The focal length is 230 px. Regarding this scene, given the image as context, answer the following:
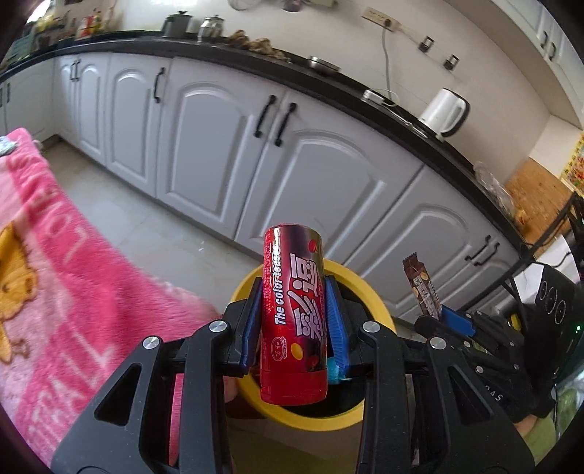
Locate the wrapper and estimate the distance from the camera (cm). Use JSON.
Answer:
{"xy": [422, 288], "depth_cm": 15.7}

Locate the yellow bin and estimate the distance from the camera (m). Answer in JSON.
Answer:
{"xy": [376, 310], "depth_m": 0.352}

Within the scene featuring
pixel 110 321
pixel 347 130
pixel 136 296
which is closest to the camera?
pixel 110 321

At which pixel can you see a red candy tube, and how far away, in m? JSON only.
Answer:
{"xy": [294, 314], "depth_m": 0.095}

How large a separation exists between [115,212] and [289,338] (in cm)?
109.9

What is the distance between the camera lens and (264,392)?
82 millimetres

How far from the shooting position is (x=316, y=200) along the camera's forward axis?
25.54 inches

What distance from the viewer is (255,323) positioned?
0.288 ft

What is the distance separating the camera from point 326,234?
71.5 cm

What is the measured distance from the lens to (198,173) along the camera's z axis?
0.701 metres

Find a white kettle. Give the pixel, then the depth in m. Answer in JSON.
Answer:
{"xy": [444, 111], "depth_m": 0.645}

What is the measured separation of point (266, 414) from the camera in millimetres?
185

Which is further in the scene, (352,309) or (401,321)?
(401,321)

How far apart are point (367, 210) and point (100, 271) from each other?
24.52 inches

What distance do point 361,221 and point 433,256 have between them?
28.9 cm

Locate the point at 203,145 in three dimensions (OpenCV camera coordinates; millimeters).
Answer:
(-277, -271, 630)

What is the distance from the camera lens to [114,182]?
0.894 meters

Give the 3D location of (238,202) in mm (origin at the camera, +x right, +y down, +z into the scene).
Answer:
(-177, -100, 731)

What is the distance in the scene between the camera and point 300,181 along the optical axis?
24.60 inches

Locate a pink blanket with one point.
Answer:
(47, 277)

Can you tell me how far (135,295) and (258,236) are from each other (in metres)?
0.635

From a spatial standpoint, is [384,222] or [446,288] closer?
[384,222]
